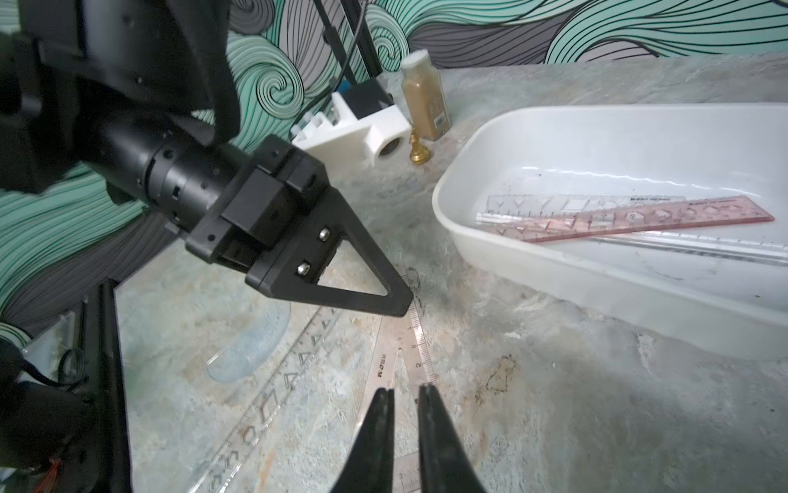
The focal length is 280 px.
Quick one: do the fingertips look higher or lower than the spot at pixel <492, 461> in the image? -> higher
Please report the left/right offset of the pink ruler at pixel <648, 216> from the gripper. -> 198 mm right
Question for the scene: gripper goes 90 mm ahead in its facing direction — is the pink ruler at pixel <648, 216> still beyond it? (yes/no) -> yes
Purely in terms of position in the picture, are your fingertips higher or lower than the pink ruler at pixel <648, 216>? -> lower
